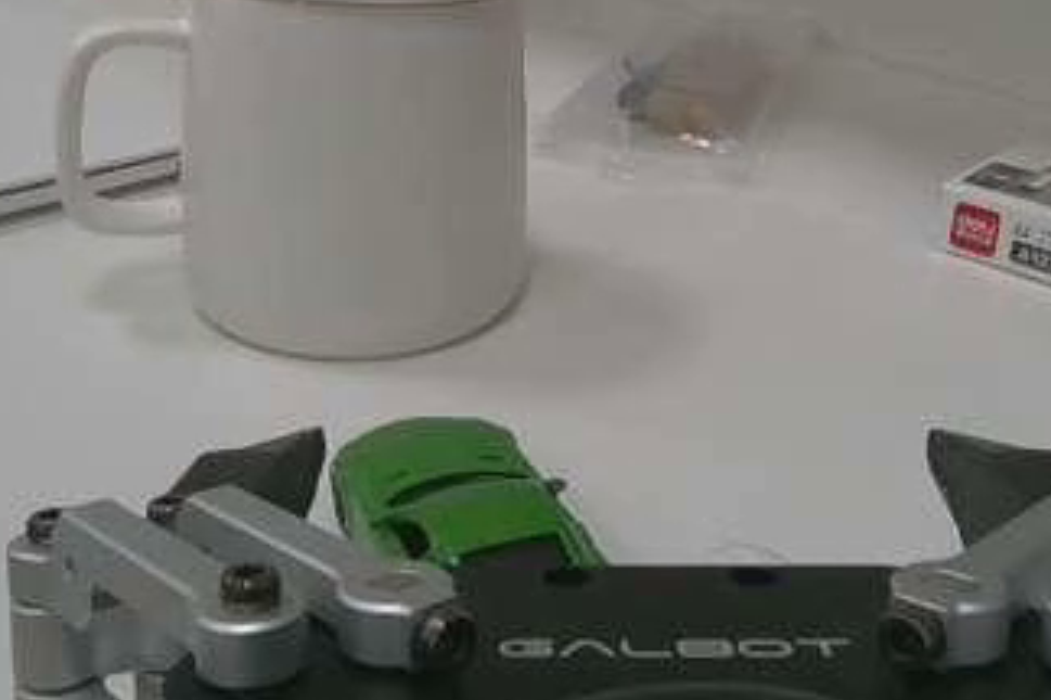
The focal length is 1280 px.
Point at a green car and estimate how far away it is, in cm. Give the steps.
Position in the image: (460, 496)
Endpoints: (334, 499), (561, 489)
Span in the image = sqrt((561 - 334)^2 + (499 - 489)^2) = 227 px
True span: about 4.3 cm
Depth = focal length * true span / span in the image = 1280 * 4.3 / 227 = 24.2 cm
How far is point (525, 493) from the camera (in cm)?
23.1
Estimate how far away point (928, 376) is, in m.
0.33
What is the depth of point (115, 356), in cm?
31.4
